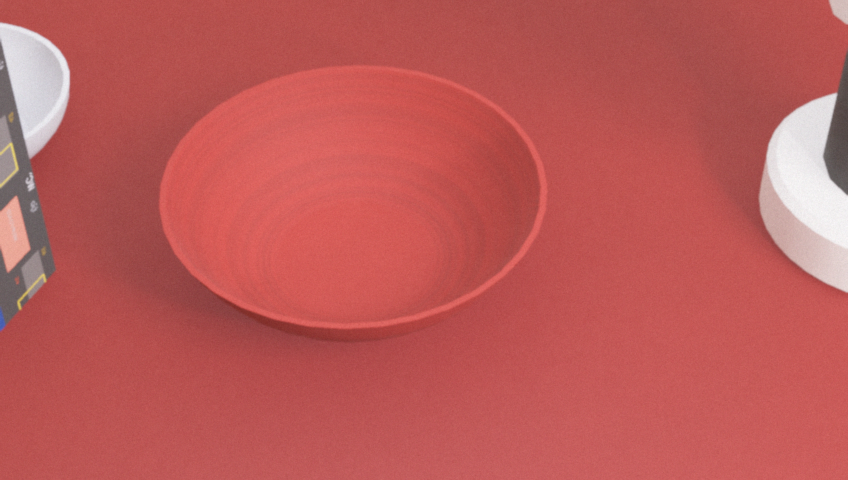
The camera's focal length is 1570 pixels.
### Find the real distance, not the image one, between the spot at pixel (145, 320) and the bowl at (353, 201).
about 5 in

### Find the real distance, not the image one, between the spot at pixel (373, 233) and the spot at pixel (227, 137).
about 3 in

### Find the real distance, not the image one, between the spot at pixel (57, 66) and the spot at pixel (440, 101).
about 8 in

### Find the real distance, not the image one, between the spot at pixel (44, 192) and the spot at pixel (443, 298).
about 9 in

### The bowl at (353, 201) — depth?
about 32 in

